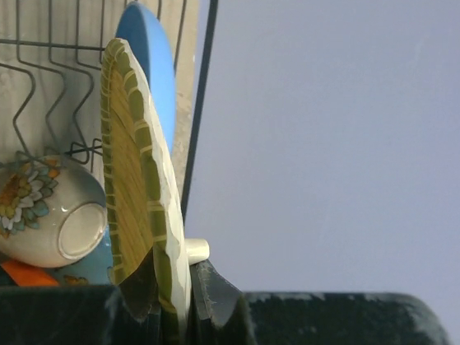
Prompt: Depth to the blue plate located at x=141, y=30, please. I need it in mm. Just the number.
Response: 272

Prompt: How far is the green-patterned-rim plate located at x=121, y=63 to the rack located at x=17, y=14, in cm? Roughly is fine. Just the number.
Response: 24

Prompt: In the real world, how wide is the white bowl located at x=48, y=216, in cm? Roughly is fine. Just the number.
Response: 10

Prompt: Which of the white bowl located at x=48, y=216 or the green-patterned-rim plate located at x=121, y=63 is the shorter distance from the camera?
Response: green-patterned-rim plate

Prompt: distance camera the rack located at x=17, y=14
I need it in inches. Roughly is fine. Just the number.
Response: 12

